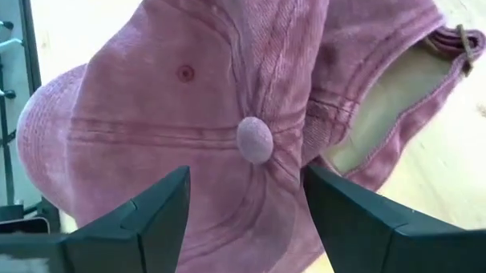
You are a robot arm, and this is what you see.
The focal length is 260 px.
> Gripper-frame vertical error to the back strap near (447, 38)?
up 2.2in
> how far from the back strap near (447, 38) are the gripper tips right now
4.3in
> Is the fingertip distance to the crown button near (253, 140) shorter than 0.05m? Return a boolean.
true
